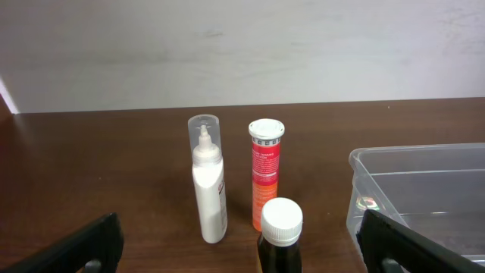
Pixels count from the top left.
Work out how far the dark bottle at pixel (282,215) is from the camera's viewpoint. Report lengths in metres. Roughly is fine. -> ~0.18 metres
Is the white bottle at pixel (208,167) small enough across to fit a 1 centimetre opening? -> no
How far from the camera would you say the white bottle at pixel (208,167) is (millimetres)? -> ~243 millimetres
